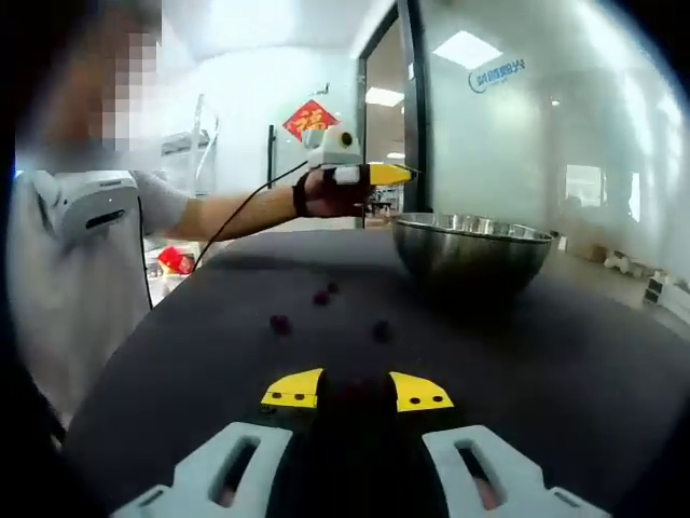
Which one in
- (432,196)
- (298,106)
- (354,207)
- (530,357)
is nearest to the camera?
(530,357)

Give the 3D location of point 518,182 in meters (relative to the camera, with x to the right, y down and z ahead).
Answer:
(0.424, -0.216, 0.460)

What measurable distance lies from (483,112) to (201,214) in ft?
2.595

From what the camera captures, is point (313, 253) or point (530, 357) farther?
point (313, 253)

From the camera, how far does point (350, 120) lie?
1628mm

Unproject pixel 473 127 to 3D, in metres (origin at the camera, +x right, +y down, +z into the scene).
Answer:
(0.377, -0.440, 0.564)

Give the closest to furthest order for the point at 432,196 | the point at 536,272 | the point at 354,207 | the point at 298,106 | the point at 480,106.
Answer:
the point at 536,272
the point at 354,207
the point at 480,106
the point at 432,196
the point at 298,106

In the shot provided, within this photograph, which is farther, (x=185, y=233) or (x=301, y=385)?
(x=185, y=233)

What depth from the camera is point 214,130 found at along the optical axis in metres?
1.502

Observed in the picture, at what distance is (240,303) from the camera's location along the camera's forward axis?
0.224m

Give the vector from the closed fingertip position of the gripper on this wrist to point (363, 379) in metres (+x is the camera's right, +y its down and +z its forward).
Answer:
(-0.007, 0.017, 0.004)

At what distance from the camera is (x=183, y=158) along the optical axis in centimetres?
153.2

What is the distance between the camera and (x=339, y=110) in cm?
159.1

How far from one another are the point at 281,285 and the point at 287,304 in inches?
2.33

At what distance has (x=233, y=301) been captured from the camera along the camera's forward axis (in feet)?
0.748

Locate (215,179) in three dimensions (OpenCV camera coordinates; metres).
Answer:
(-1.263, -0.764, 1.651)

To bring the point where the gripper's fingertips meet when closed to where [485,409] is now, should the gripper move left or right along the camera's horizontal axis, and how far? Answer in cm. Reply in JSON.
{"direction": "right", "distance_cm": 6.4}

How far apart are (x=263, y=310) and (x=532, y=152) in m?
0.647

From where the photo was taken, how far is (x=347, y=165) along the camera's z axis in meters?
0.275

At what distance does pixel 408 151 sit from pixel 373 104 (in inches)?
50.94

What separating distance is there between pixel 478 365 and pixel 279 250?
42.9cm

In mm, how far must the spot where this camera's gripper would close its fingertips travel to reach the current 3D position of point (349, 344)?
44

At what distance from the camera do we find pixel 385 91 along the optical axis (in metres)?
1.645

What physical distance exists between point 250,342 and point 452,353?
158 millimetres

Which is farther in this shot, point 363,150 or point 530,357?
point 363,150

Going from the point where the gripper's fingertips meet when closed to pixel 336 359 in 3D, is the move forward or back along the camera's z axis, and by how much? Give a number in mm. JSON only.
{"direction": "forward", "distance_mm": 22}

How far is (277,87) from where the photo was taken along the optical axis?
4.805 feet
